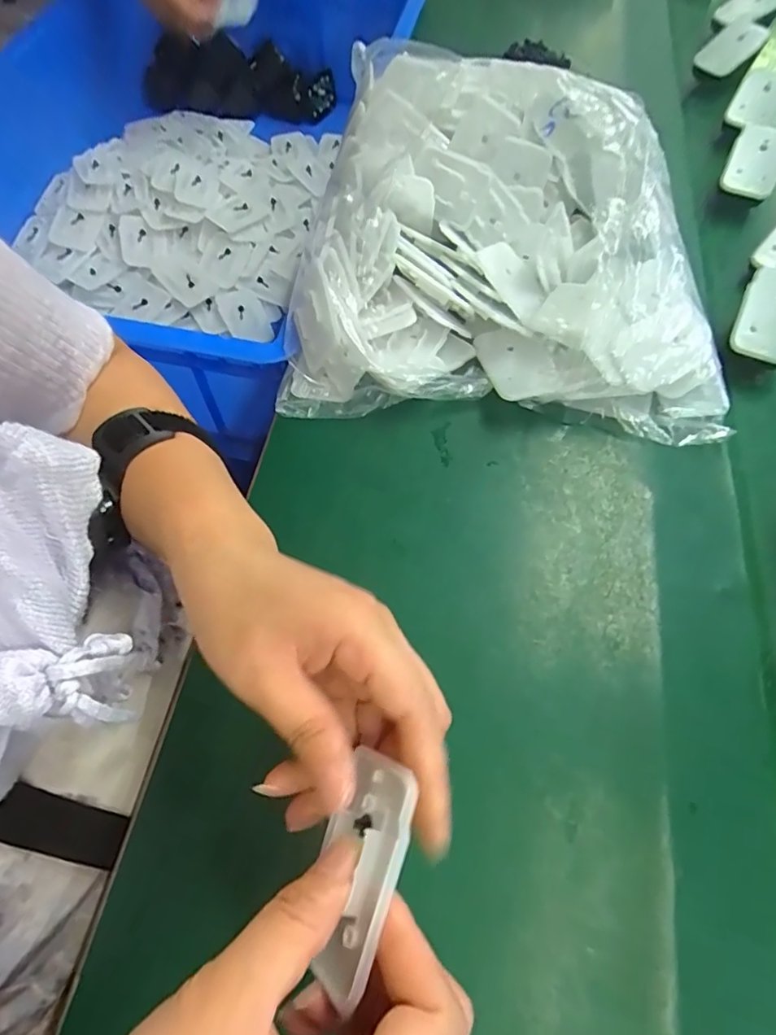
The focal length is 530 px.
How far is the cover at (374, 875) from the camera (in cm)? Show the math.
Endpoints: (391, 759), (322, 989)
True size ≈ 8.1 cm
Size in the image = √((391 − 322)² + (989 − 759)²) = 240 px
Distance from the camera = focal length × true size / size in the image = 530 × 8.1 / 240 = 17.9 cm
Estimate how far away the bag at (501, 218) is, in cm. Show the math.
Endpoints: (277, 396), (729, 399)
True size ≈ 32.7 cm
Size in the image = √((729 − 277)² + (399 − 396)²) = 452 px
Distance from the camera = focal length × true size / size in the image = 530 × 32.7 / 452 = 38.3 cm
